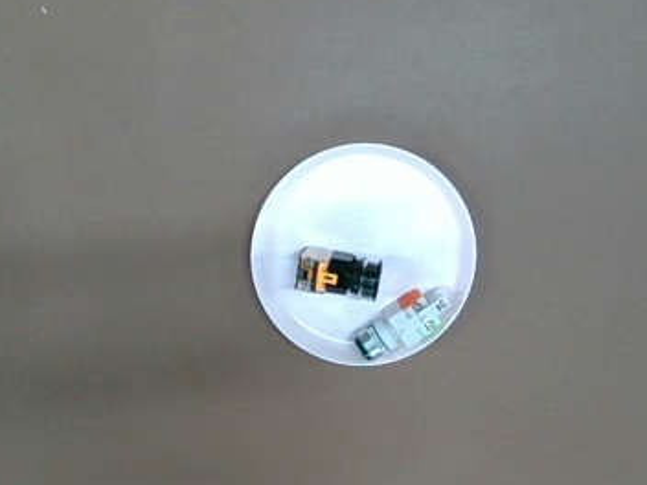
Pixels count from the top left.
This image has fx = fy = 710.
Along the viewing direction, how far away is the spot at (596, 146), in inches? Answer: 23.1 in
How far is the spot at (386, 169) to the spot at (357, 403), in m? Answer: 0.204 m
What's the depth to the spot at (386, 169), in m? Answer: 0.585 m
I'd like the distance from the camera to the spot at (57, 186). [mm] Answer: 590 mm
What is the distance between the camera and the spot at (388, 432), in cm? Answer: 62.3 cm
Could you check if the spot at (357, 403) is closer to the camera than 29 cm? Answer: no
